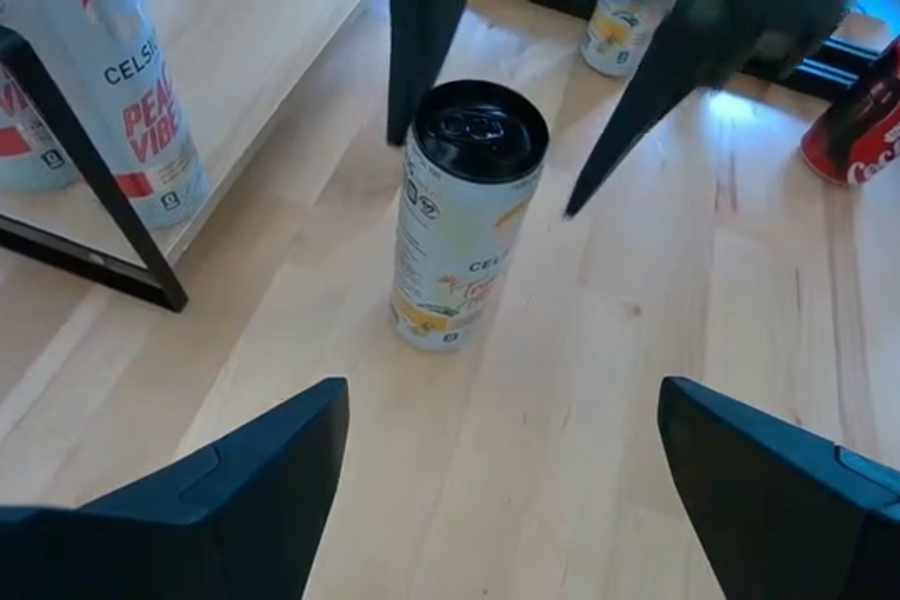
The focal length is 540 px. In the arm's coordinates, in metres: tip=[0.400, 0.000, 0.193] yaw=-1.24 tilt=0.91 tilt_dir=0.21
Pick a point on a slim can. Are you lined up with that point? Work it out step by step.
Slim can: at (469, 219)
Where the gripper would land if lowered straight down: (407, 542)
Offset right in the picture ≈ 0.009 m
Offset up in the picture ≈ 0.102 m
Picture right, in the arm's axes = (cos(yaw), sin(yaw)) = (cos(-1.24), sin(-1.24)) = (0.325, -0.946)
Picture up, in the arm's axes = (-sin(yaw), cos(yaw)) = (0.946, 0.325)
Move = offset right * picture right + offset up * picture up = 0.009 * (0.325, -0.946) + 0.102 * (0.946, 0.325) = (0.099, 0.025) m
Target = tip + move = (0.400, 0.000) + (0.099, 0.025) = (0.499, 0.025) m
Length of the move = sqrt(0.099^2 + 0.025^2) = 0.102 m
Lined up (within 0.02 m)? 0.102 >= 0.02, so no
